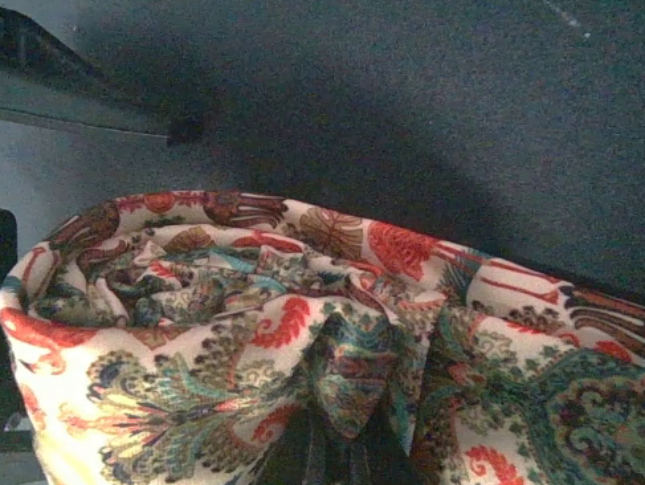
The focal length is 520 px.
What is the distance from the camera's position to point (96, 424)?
75 millimetres

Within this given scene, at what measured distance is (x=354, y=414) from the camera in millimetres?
82

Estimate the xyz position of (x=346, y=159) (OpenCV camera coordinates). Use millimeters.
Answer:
(5, -16, 100)

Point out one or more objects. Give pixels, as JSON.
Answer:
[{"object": "tie", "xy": [237, 322]}]

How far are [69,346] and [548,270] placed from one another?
0.233 feet

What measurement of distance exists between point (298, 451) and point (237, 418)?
12 mm

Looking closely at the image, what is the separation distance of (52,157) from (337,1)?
12.7cm

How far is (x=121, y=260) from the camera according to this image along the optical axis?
0.09 m

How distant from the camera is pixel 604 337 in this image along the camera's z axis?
0.07m

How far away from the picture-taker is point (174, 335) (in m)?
0.07

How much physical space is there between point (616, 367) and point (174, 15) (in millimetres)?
117

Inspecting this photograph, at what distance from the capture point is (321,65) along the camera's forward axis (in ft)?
0.33

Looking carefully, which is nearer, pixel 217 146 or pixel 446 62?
pixel 446 62

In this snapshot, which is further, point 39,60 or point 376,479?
point 39,60

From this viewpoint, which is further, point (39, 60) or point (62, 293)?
point (39, 60)

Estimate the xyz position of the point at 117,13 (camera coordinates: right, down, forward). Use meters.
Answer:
(-0.055, -0.061, 0.139)

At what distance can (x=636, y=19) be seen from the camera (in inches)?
2.63

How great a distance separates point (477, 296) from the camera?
0.08 metres
